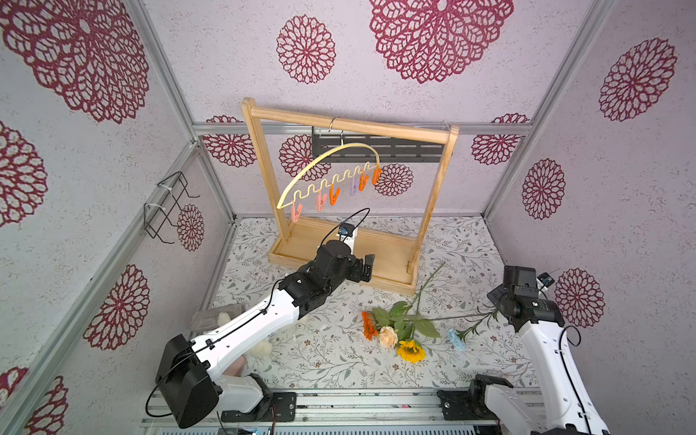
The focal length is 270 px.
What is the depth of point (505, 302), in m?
0.591
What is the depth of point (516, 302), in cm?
55.5
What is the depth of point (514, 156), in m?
1.036
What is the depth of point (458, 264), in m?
1.074
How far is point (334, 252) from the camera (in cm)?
55.2
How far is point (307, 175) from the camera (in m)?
1.123
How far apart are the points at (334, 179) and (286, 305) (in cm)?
42.0
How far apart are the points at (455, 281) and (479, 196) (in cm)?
44.7
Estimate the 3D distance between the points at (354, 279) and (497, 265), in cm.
70.3
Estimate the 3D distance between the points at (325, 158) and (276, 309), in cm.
40.0
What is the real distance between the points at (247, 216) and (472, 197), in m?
1.042
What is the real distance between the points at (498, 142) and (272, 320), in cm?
102.1
